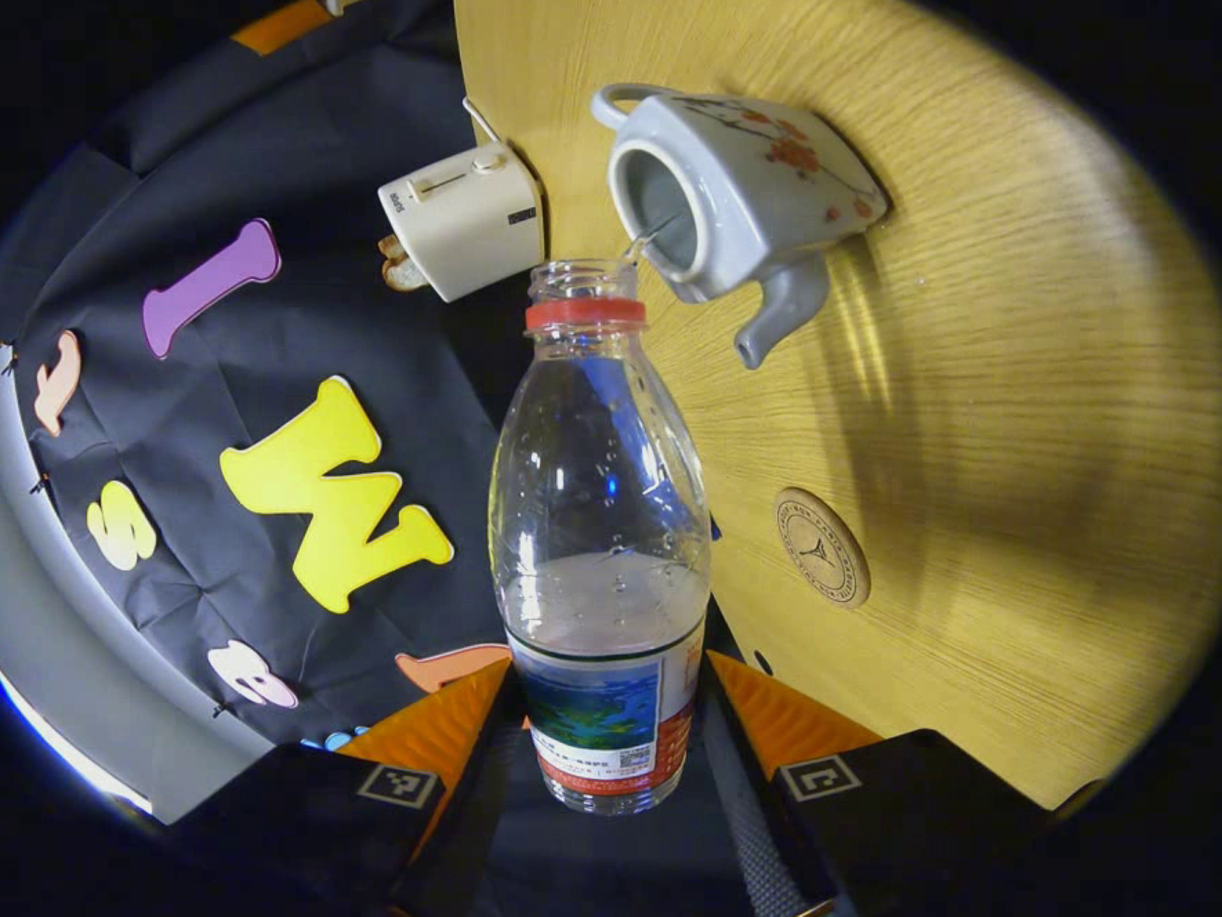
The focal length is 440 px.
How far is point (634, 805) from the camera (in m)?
0.12
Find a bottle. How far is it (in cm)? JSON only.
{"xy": [594, 503], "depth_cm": 9.5}
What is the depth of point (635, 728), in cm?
10.7
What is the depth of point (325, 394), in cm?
56.2
